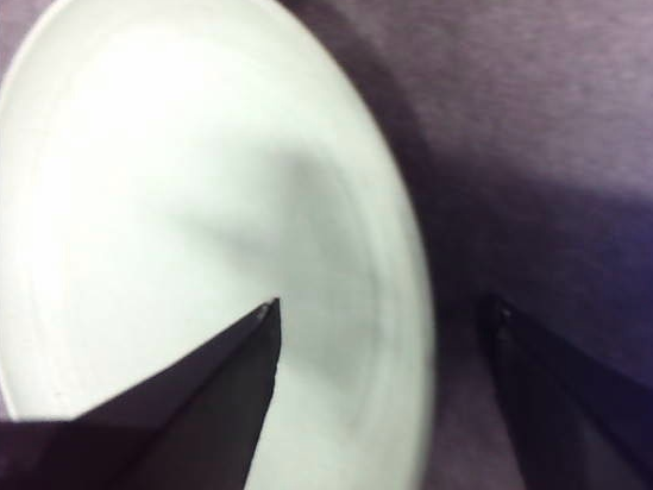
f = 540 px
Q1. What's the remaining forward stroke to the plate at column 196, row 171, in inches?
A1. Looks like 2.2 in.

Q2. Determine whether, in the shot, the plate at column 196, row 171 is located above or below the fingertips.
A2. In the shot, the plate at column 196, row 171 is above the fingertips.

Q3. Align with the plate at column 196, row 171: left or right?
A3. Left, that's it.

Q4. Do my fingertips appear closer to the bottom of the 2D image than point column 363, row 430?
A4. No.

